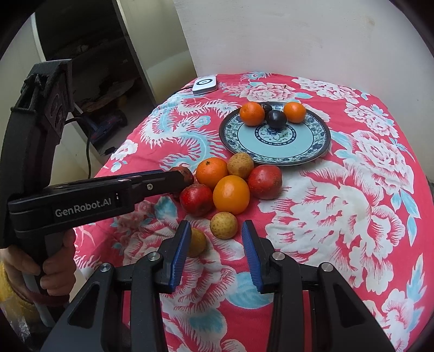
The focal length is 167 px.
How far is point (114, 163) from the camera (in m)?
0.259
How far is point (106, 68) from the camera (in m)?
2.023
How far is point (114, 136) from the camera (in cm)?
151.7
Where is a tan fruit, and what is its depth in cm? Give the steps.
Location: (224, 225)
Opposite edges: (218, 212), (230, 238)
Size in the image = √((230 − 218)² + (238 − 212)²) = 29 px
Real size ≈ 2.3 cm
Distance from the camera = focal length × real size / size in the image = 167 × 2.3 / 29 = 13.2 cm
